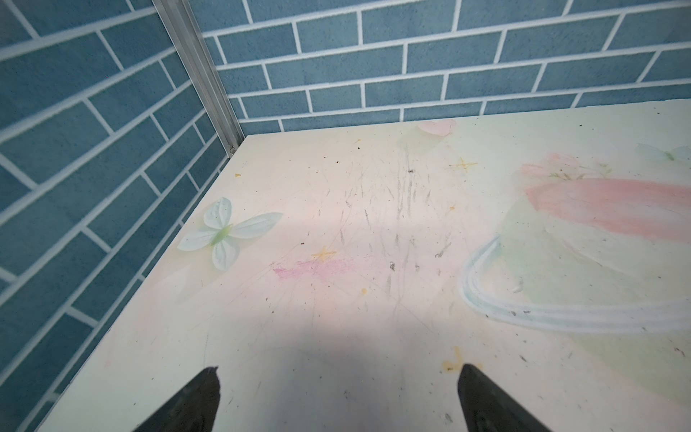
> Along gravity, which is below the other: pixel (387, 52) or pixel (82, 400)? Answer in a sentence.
The one that's lower is pixel (82, 400).
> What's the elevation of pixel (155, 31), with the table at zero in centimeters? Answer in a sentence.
Pixel (155, 31) is 15.4 centimetres above the table.
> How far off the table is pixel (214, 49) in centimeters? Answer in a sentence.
Relative to the table, the height of pixel (214, 49) is 11.8 centimetres.
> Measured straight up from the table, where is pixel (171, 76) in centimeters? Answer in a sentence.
Measured up from the table, pixel (171, 76) is at 10.6 centimetres.
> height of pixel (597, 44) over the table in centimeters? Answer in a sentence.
Relative to the table, the height of pixel (597, 44) is 6.3 centimetres.
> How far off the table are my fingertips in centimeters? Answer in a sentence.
To bring its tips level with the table, the hand must descend 8.1 centimetres.
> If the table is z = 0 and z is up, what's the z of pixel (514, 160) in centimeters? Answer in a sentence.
Measured up from the table, pixel (514, 160) is at 0.0 centimetres.
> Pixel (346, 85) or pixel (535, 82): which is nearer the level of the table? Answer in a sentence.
Of pixel (346, 85) and pixel (535, 82), pixel (535, 82) is lower.
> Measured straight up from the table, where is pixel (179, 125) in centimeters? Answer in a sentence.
Pixel (179, 125) is 5.3 centimetres above the table.
